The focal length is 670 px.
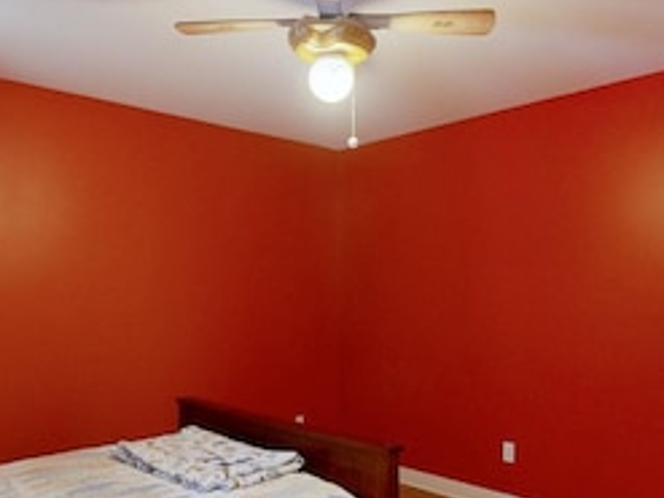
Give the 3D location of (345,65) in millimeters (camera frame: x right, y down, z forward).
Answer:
(50, -606, 2303)

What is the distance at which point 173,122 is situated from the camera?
4.16 metres

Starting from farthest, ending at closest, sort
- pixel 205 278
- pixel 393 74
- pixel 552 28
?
pixel 205 278, pixel 393 74, pixel 552 28

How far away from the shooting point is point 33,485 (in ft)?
7.70

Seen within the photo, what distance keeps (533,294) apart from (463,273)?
514 mm

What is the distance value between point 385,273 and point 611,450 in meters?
1.89

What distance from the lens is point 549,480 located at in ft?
12.2

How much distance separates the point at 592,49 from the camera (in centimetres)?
313

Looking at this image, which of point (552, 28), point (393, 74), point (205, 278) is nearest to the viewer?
point (552, 28)

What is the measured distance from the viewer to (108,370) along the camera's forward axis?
149 inches

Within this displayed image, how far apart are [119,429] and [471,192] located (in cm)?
255

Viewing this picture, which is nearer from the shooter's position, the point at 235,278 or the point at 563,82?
the point at 563,82

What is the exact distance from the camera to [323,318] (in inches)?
194

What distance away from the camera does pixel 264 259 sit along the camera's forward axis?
4.59 metres

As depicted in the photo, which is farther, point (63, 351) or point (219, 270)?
point (219, 270)

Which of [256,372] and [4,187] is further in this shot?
[256,372]

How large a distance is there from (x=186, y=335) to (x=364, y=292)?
1.37 meters

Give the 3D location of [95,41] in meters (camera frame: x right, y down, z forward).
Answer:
(-1.03, -0.89, 3.01)

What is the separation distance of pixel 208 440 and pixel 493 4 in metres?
2.06

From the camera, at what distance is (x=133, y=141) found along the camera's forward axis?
397cm

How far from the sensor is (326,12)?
242 cm

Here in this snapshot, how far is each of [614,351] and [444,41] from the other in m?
1.84

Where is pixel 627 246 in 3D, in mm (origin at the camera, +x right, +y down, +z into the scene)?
(1549, -2, 3489)
